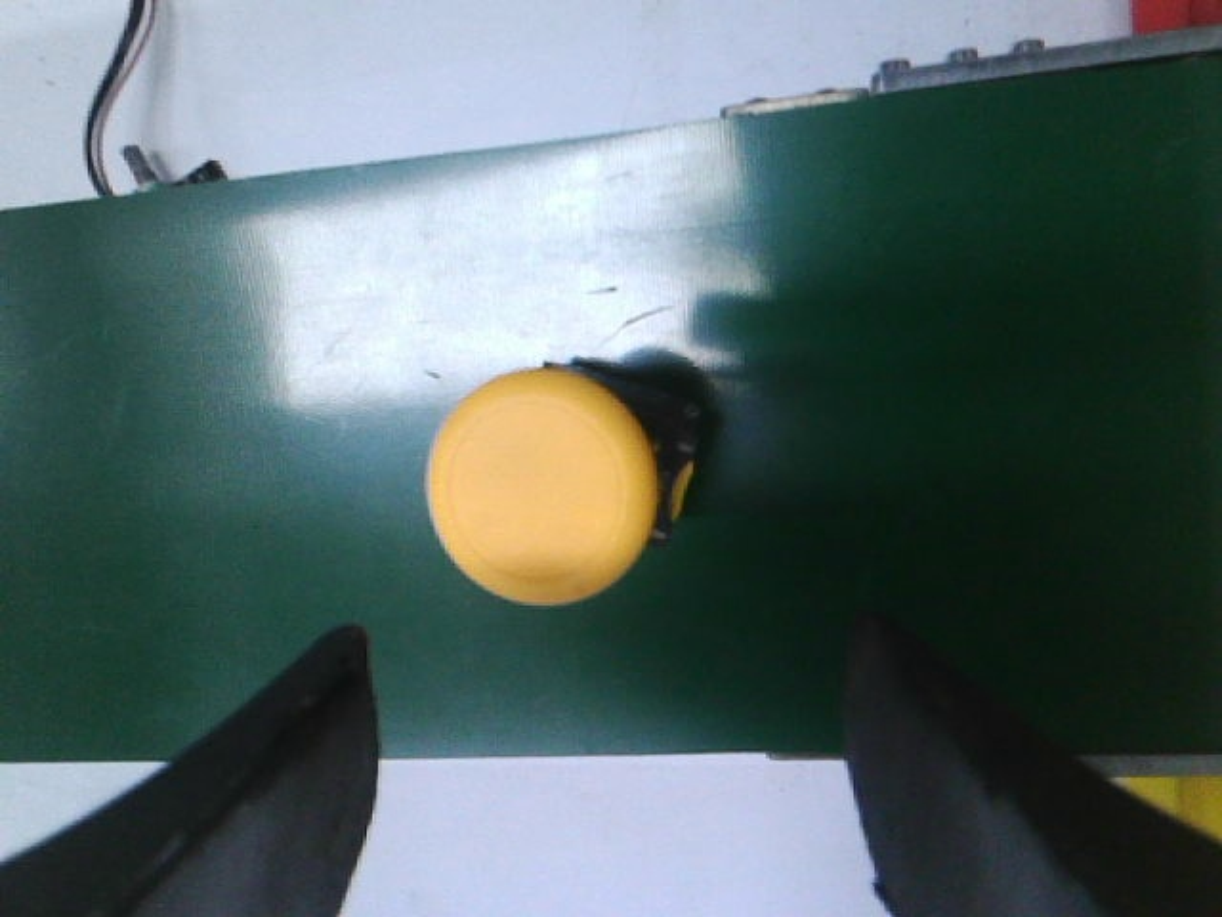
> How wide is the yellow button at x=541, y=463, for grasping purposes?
Approx. 1.6 inches
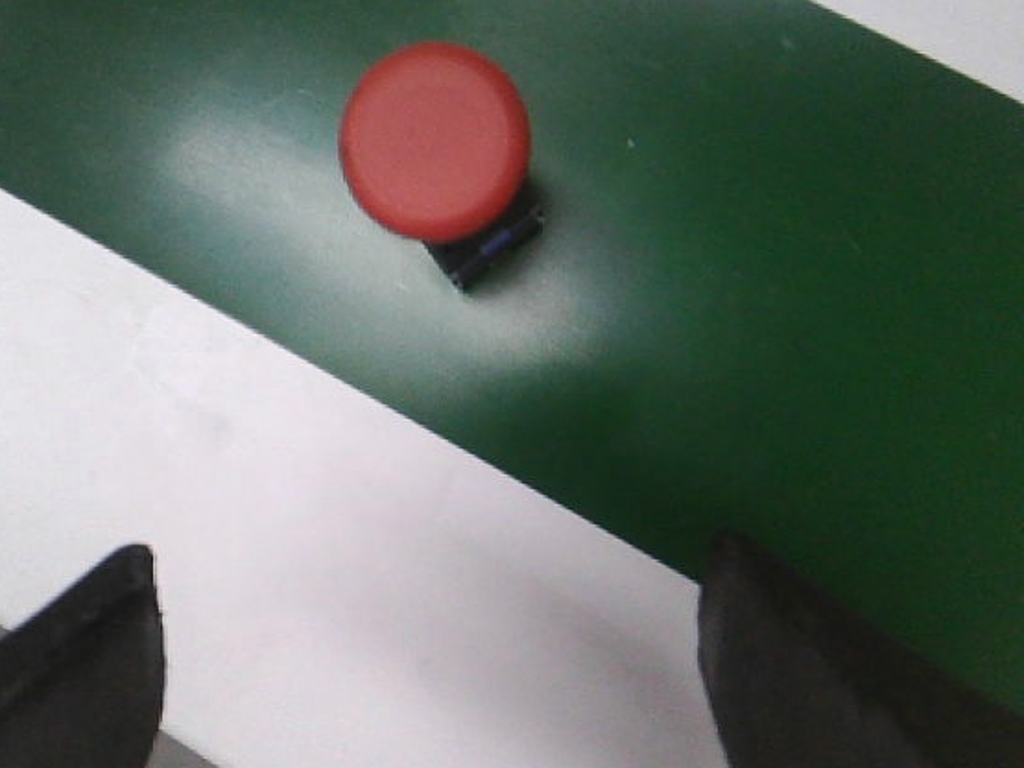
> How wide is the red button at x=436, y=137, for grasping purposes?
Approx. 1.4 inches
